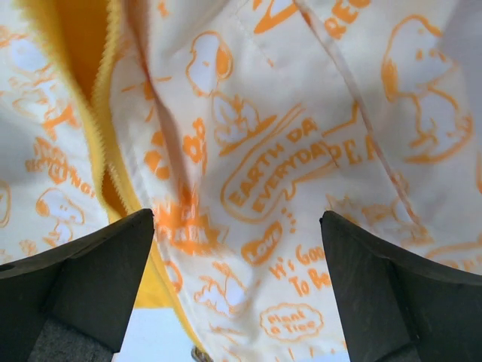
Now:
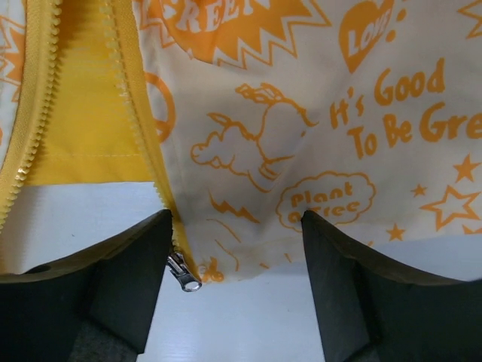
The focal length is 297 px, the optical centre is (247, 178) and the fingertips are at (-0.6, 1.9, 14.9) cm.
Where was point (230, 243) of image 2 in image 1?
[234, 347]
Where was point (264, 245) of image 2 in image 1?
[260, 349]
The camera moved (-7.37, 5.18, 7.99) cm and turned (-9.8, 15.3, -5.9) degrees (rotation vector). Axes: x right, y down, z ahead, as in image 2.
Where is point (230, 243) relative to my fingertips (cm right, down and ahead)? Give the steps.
In image 1: (234, 347)
Lens distortion: small
Corrected for the turn = (234, 347) rotated by (9.8, -15.3, 5.9) degrees = (141, 286)
Parallax in x = 141 − 230 = -89 px
Pixels from centre = 141 − 247 = -106 px
Depth = (focal length × move right − pixels from centre × move ahead) ÷ parallax = (297 × (-7.37) − (-106) × 7.99) ÷ (-89) = (-2188.89 − (-846.94)) ÷ (-89) = -1341.95 ÷ (-89) = 15.1 cm
Right of the camera = (x − centre x) × depth ÷ focal length = (230 − 247) × 15.1 ÷ 297 = -0.9 cm
Down from the camera = (y − centre y) × depth ÷ focal length = (243 − 178) × 15.1 ÷ 297 = 3.3 cm
From the fingertips = (right, down, depth) − fingertips = (-0.9, 3.3, 15.1) − (-0.6, 1.9, 14.9) = (-0.3, 1.4, 0.2) cm
Would closing now pinch that exact spot? maybe
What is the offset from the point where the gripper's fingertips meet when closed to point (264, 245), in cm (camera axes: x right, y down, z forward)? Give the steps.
In image 1: (260, 349)
Lens distortion: small
Corrected for the turn = (260, 349) rotated by (9.8, -15.3, 5.9) degrees = (167, 287)
Parallax in x = 167 − 264 = -97 px
Pixels from centre = 167 − 247 = -80 px
Depth = (focal length × move right − pixels from centre × move ahead) ÷ parallax = (297 × (-7.37) − (-80) × 7.99) ÷ (-97) = (-2188.89 − (-639.2)) ÷ (-97) = -1549.69 ÷ (-97) = 16.0 cm
Right of the camera = (x − centre x) × depth ÷ focal length = (264 − 247) × 16.0 ÷ 297 = 0.9 cm
Down from the camera = (y − centre y) × depth ÷ focal length = (245 − 178) × 16.0 ÷ 297 = 3.6 cm
From the fingertips = (right, down, depth) − fingertips = (0.9, 3.6, 16.0) − (-0.6, 1.9, 14.9) = (1.5, 1.7, 1.1) cm
Would closing now pinch that exact spot? no
